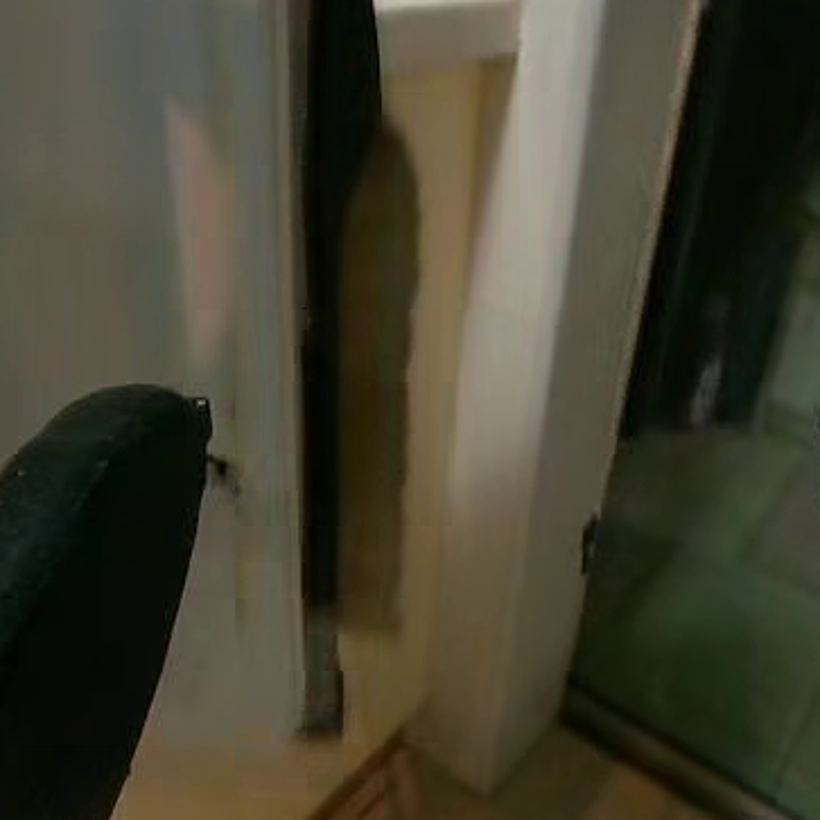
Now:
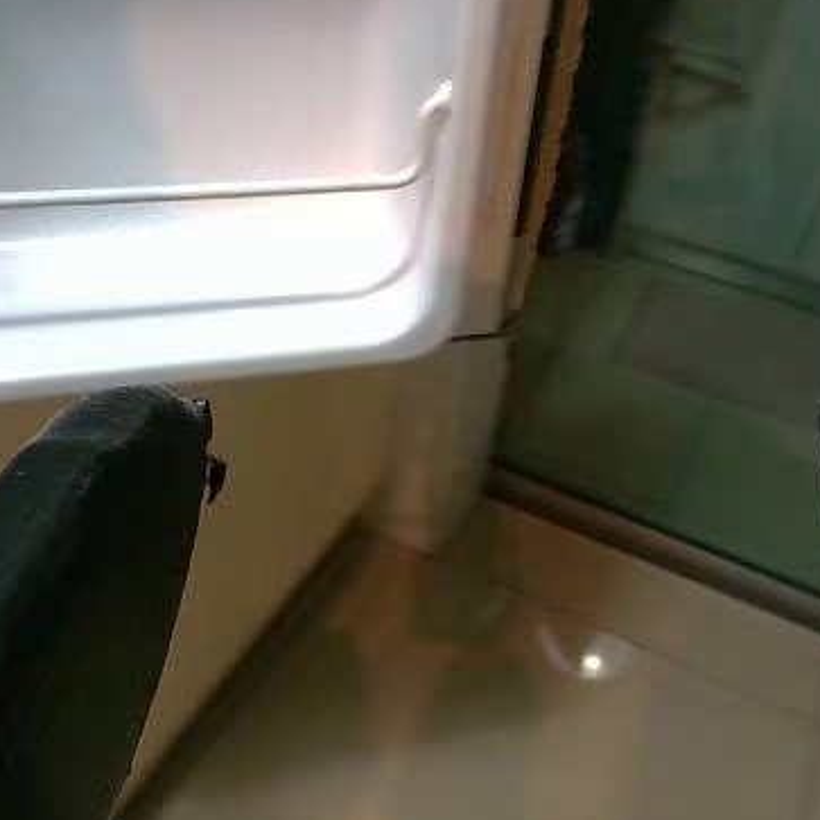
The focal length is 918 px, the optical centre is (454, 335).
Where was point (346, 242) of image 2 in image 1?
hidden
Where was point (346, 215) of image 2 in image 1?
hidden
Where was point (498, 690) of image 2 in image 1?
out of view
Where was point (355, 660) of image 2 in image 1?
out of view
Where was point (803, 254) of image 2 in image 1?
out of view
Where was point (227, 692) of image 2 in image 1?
out of view
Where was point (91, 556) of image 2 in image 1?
on the gripper
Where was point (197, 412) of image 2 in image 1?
on the gripper
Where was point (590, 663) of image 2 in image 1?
out of view
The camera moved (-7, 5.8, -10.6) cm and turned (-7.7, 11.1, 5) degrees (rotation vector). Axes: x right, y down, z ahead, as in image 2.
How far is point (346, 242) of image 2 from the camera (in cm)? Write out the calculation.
Same point in image 1: hidden, so can't triangulate
Depth by eye ≈ 29.6 cm
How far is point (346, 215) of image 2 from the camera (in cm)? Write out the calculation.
Same point in image 1: hidden, so can't triangulate
Depth by eye ≈ 30.1 cm
